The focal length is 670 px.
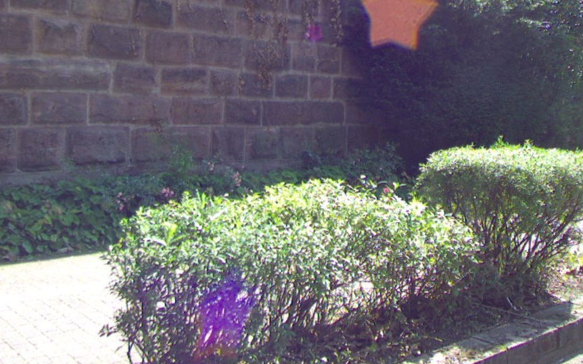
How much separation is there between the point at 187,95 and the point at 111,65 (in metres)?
1.14

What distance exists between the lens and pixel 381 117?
1112 centimetres

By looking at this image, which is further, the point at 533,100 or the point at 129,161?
the point at 533,100

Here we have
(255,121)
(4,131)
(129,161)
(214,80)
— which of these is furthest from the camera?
(255,121)

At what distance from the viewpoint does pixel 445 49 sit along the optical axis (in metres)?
10.5

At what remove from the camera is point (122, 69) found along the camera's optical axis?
7.82 metres

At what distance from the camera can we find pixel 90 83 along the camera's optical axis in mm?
7528

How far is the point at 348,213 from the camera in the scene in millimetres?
8285

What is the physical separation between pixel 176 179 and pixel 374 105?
182 inches

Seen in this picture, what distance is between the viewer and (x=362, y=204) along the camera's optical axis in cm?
852

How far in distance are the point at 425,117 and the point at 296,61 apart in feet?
7.05

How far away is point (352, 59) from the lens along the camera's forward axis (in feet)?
34.5

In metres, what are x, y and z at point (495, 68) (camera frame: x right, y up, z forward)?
(3.21, 1.73, 10.61)

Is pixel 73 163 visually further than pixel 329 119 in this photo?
No

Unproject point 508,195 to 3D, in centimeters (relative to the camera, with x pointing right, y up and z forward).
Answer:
(128, -7, 406)

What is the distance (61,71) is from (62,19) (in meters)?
0.56

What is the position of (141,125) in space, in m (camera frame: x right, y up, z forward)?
(-1.83, 0.66, 8.09)

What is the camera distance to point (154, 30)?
805cm

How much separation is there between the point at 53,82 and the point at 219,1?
2.56 meters

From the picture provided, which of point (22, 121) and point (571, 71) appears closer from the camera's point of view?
point (22, 121)

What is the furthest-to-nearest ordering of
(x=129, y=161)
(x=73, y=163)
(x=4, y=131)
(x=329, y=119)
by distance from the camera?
(x=329, y=119) → (x=129, y=161) → (x=73, y=163) → (x=4, y=131)

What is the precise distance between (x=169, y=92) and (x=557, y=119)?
277 inches

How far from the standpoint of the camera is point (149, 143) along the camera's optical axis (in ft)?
26.5
